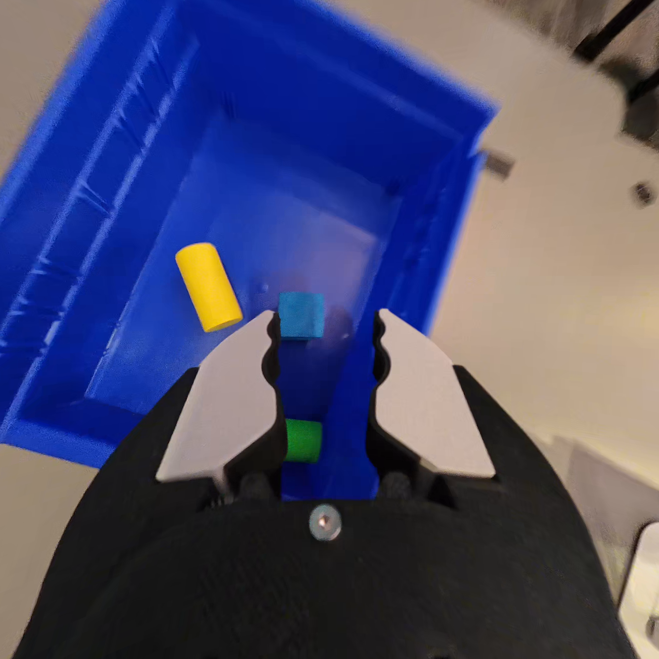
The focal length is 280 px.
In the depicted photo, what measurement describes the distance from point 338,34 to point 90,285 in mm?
217

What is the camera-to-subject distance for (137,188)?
0.187 m

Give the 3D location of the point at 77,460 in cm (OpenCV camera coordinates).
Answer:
(-15.0, 7.8, 16.4)

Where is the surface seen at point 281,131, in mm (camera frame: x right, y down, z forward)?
(-42, -172, 240)

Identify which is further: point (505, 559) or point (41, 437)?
point (41, 437)

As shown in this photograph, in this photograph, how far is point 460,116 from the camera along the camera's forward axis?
0.182 m

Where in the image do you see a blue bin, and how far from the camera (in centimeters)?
(107, 160), 16.0 centimeters

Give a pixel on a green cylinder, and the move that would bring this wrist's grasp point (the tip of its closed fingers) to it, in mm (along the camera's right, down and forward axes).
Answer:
[303, 440], offset (-18, 89, 60)

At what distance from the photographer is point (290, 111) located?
219 mm

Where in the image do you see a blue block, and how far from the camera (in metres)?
(301,314), 0.183 metres

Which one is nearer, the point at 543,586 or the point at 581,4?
the point at 543,586

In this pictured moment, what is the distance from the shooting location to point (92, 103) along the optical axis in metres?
0.141

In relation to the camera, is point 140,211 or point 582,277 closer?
point 140,211

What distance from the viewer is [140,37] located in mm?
153

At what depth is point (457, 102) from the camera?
17.5cm

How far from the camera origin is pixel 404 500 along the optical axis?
0.177 feet

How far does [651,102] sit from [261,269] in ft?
6.513

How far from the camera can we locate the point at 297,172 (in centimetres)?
25.1

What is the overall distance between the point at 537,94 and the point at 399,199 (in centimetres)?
22.0

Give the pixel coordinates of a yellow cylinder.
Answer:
(208, 285)

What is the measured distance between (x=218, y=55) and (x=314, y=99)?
0.071m
